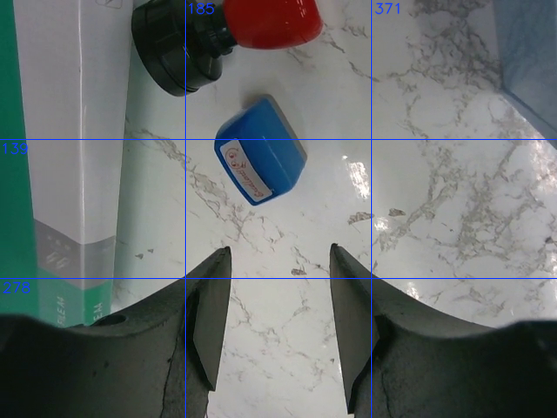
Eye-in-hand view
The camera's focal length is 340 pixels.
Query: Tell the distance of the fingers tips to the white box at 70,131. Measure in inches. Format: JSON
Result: {"estimate_in": 4.6}
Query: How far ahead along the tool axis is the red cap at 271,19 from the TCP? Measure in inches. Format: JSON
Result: {"estimate_in": 2.5}
